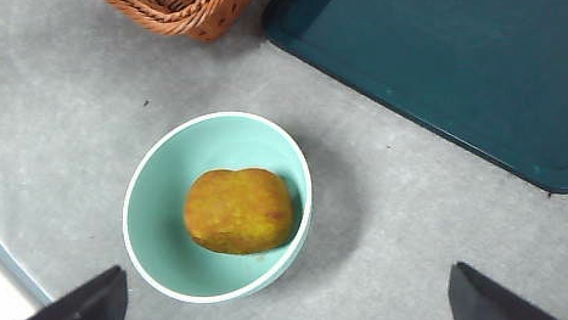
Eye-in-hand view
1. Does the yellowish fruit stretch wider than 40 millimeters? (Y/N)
Y.
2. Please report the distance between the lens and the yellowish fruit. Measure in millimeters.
Approximately 334 millimeters.
